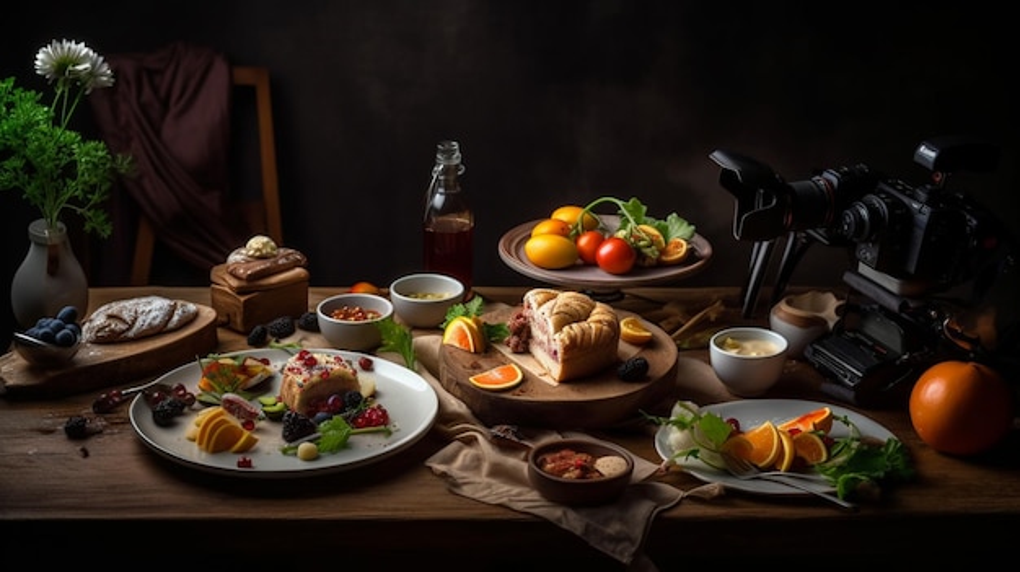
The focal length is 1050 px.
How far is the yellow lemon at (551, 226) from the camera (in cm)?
269.5
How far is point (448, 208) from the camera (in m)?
2.68
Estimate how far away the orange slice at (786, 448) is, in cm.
188.8
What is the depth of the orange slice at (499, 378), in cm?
211.9
